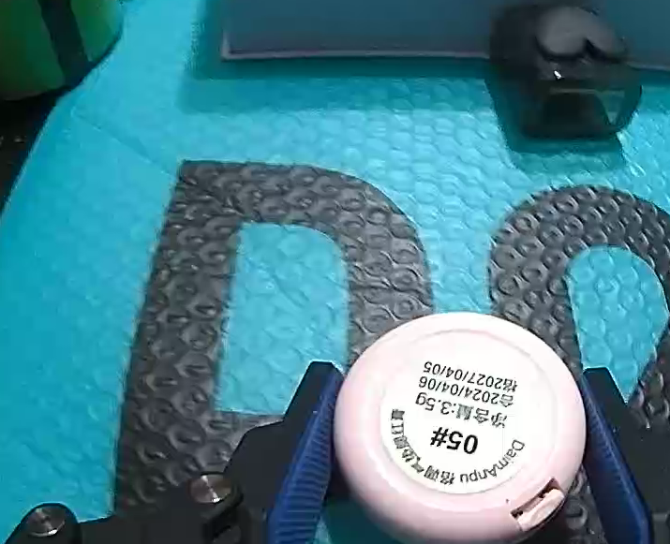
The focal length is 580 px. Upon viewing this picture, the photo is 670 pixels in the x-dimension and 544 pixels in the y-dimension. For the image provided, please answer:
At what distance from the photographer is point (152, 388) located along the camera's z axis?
0.461 feet

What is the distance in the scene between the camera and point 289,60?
20.9 centimetres

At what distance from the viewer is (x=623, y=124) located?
0.186 m

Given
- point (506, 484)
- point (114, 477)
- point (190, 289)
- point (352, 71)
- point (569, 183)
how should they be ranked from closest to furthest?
point (506, 484) → point (114, 477) → point (190, 289) → point (569, 183) → point (352, 71)

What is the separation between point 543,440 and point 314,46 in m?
0.166

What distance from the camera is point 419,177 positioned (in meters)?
0.180

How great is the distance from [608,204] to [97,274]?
163mm

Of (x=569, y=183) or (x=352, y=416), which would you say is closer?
(x=352, y=416)

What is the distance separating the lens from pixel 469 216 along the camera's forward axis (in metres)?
0.172

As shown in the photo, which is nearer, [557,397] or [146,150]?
[557,397]

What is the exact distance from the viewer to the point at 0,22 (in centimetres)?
16.7

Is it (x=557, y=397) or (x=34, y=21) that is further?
(x=34, y=21)

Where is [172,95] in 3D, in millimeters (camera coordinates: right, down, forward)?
(-61, -62, 199)

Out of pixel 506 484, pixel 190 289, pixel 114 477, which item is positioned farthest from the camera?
pixel 190 289

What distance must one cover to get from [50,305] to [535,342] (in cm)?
13.1

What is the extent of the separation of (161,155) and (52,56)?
0.066 meters

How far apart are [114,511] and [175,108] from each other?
0.441ft

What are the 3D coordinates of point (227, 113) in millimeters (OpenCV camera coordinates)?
(-39, -54, 193)

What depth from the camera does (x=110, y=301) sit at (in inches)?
6.08

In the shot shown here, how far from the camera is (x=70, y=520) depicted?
0.258ft

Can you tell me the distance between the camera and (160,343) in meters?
0.148

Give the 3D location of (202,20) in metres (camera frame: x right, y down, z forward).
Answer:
(-0.060, -0.104, 0.223)

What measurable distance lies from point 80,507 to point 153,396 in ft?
0.115
